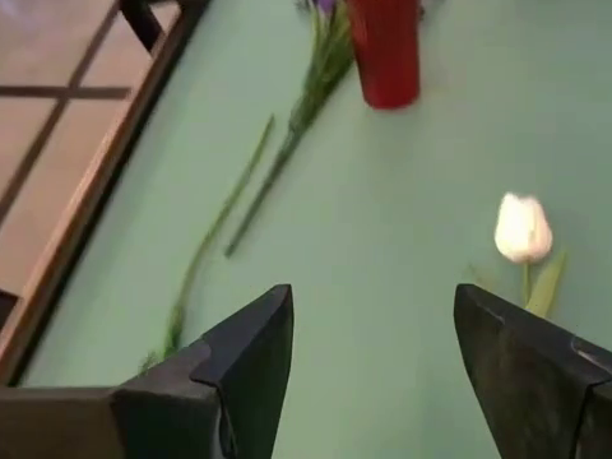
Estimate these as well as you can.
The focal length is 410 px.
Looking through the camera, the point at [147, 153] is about 398 millimeters away.
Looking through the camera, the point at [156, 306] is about 324 millimeters away.
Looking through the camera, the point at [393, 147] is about 336 millimeters away.
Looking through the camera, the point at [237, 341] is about 74 millimeters away.
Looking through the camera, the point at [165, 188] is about 374 millimeters away.
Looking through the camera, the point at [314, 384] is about 270 millimeters away.
